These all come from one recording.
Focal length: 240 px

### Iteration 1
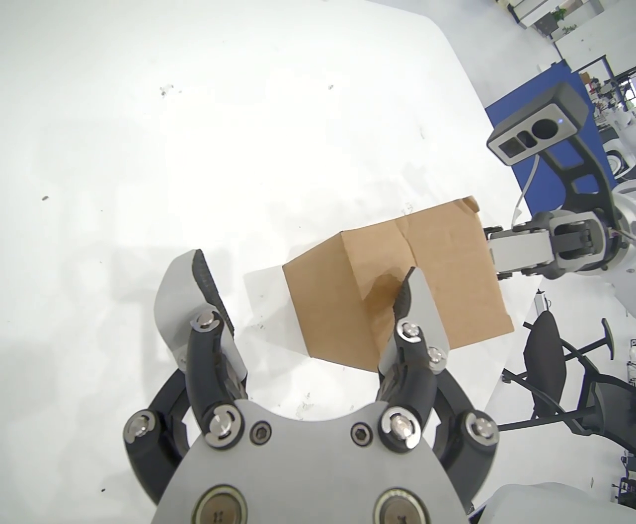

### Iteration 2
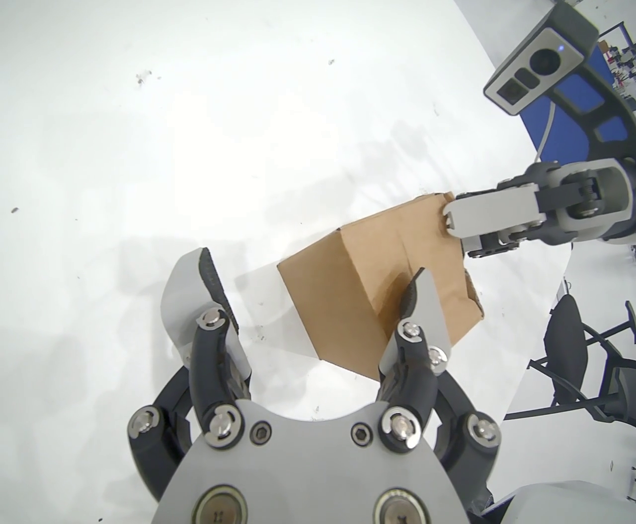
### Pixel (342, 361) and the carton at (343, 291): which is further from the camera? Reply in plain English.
That would be pixel (342, 361).

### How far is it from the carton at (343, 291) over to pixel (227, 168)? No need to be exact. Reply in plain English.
Estimated: 12 cm.

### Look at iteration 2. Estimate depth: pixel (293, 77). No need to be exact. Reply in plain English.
Around 20 cm.

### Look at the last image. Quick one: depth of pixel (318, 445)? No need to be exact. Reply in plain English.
Maybe 5 cm.

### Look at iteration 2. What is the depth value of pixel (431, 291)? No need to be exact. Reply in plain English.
The camera is 10 cm from pixel (431, 291).

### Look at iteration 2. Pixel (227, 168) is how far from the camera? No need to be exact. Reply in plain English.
The camera is 17 cm from pixel (227, 168).

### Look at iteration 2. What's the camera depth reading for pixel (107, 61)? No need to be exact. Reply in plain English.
Somewhere near 14 cm.

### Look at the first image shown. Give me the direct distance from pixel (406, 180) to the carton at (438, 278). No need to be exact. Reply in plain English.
They're about 21 cm apart.

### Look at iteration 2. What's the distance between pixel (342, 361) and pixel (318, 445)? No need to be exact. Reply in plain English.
Roughly 10 cm in a straight line.

